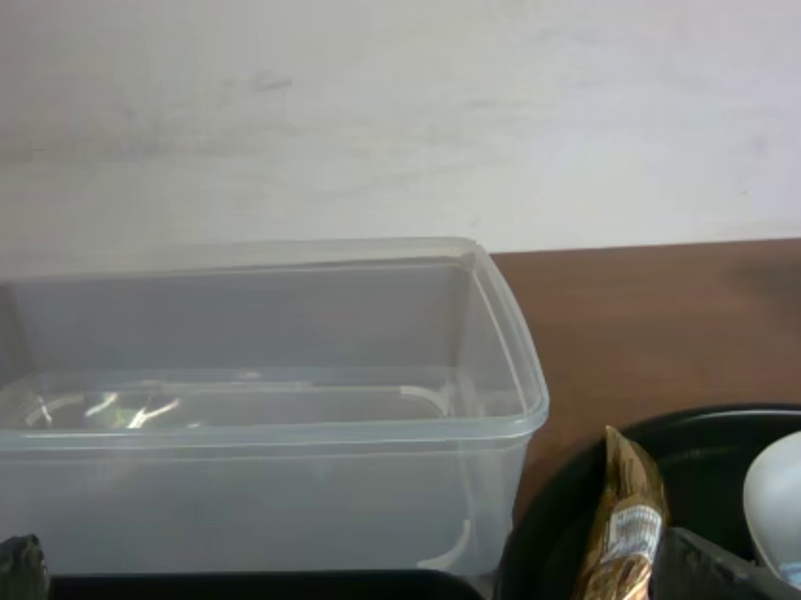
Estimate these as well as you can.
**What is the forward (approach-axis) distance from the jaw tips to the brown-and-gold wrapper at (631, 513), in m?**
about 0.149 metres

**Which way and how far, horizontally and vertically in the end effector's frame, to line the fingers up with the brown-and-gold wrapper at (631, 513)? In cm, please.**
12.7 centimetres right, 12.1 centimetres down

